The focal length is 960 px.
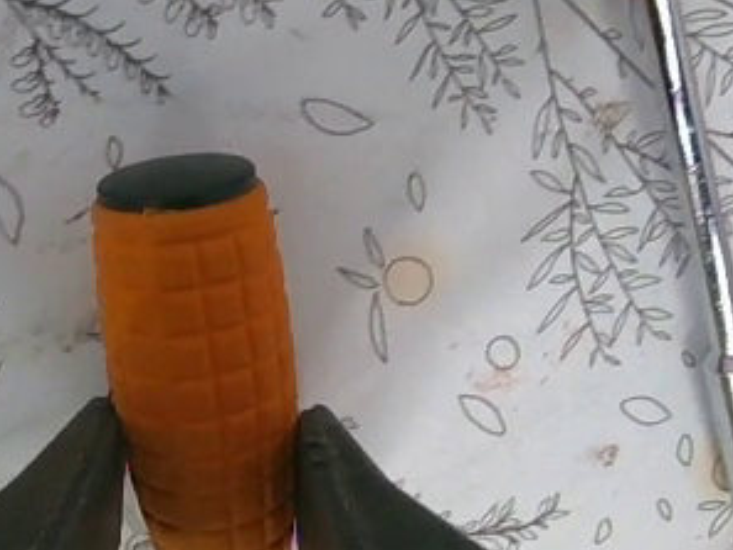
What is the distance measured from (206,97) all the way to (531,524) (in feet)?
0.315

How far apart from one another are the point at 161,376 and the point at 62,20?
52mm

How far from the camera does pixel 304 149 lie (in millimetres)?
146

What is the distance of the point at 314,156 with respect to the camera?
147mm

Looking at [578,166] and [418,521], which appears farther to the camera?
[578,166]

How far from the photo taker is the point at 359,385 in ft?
0.520

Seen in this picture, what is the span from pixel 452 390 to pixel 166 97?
0.068 metres

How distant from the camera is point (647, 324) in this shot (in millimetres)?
174

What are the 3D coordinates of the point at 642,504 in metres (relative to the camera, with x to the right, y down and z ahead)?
(0.050, 0.042, 0.184)

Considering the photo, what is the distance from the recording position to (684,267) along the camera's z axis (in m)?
0.174

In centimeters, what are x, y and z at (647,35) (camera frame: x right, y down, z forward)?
(4.3, -3.7, 15.9)

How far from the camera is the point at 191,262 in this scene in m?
0.115

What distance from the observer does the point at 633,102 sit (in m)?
0.162

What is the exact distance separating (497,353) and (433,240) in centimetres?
2.4

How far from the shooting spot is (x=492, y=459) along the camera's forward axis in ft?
0.560

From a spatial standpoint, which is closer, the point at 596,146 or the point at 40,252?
the point at 40,252

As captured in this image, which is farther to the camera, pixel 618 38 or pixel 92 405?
pixel 618 38

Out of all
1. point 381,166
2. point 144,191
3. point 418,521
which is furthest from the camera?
point 381,166

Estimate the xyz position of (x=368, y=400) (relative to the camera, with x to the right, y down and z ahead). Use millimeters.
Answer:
(0, 21, 160)

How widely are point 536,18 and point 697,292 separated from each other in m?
0.057

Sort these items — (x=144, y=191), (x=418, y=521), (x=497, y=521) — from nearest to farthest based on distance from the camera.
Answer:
(x=418, y=521) → (x=144, y=191) → (x=497, y=521)

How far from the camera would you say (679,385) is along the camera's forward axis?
180 mm

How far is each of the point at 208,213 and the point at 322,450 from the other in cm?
3.3
